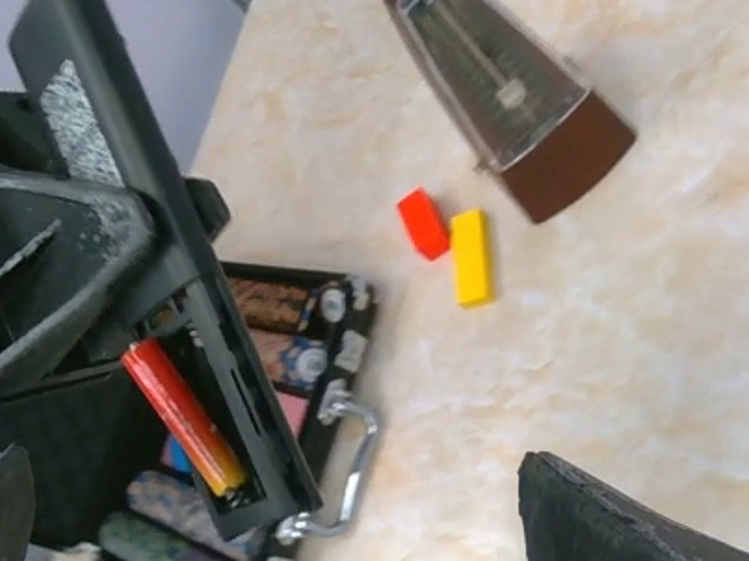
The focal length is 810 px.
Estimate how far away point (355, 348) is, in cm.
62.6
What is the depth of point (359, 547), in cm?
59.6
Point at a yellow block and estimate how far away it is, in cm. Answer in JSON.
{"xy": [467, 225], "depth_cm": 60.8}
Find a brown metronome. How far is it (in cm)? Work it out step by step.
Position in the image: (539, 123)
Edges: (452, 116), (532, 41)
Size in pixels = √((532 - 452)² + (116 - 41)²) = 110 px
Physical size ≈ 6.5 cm
Distance = focal length · physical size / size in pixels = 810 · 6.5 / 110 = 47.9 cm
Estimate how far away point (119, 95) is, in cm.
19.4
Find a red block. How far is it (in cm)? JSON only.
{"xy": [419, 212], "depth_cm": 62.8}
